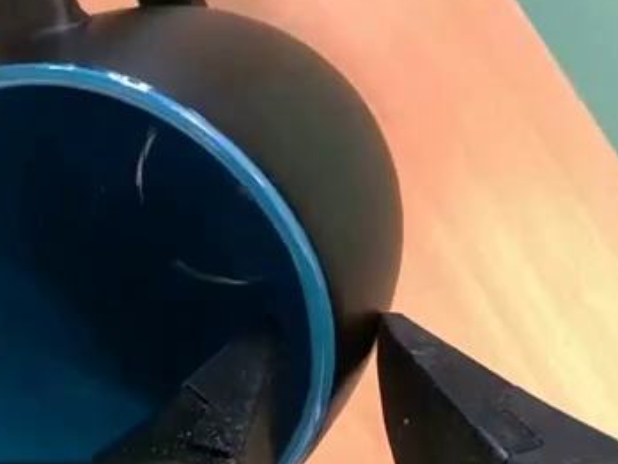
farther item, point (432, 121) vs point (220, 22)	Point (432, 121).
farther item, point (199, 222) vs point (447, 402)	Point (199, 222).
farther item, point (250, 238) vs point (526, 220)	Point (526, 220).
sensor-to-point (220, 186) distance	6 inches.
point (447, 402) to point (432, 121) dist	5 inches.
